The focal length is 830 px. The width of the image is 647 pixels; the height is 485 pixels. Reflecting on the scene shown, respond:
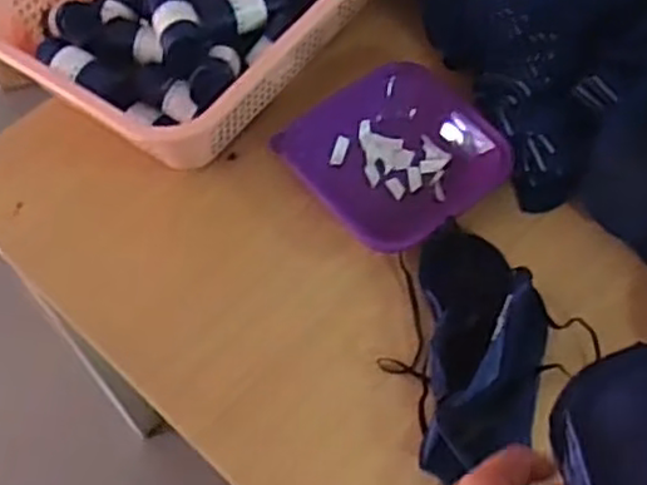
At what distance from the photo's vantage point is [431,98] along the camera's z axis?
0.833m

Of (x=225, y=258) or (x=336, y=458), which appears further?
(x=225, y=258)

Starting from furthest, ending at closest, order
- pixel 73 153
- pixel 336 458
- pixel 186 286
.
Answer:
pixel 73 153 > pixel 186 286 > pixel 336 458

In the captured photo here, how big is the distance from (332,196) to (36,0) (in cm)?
37.2

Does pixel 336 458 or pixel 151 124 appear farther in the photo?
pixel 151 124

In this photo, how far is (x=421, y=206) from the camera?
0.790 m

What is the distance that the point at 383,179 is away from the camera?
812mm

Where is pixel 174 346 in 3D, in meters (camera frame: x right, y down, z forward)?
(-0.130, 0.091, 0.738)

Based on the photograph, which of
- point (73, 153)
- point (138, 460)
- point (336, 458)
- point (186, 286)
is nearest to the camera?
point (336, 458)

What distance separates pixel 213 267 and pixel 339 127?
18.8 cm

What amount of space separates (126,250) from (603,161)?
17.66 inches

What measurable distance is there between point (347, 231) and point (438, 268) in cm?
9.4

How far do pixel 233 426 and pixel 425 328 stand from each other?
18.2 centimetres

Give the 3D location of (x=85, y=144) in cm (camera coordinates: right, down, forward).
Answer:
(-23.9, -9.9, 84.9)

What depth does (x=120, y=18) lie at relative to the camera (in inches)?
33.24

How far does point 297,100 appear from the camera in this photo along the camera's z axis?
2.758ft

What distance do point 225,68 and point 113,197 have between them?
0.172 m

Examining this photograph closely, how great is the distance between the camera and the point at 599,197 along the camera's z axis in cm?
74.4

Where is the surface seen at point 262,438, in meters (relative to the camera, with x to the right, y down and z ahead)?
(-0.050, 0.162, 0.695)

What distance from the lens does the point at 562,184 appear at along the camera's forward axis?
0.768 m

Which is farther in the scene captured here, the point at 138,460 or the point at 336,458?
the point at 138,460

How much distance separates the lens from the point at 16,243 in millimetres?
804

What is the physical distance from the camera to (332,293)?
751mm
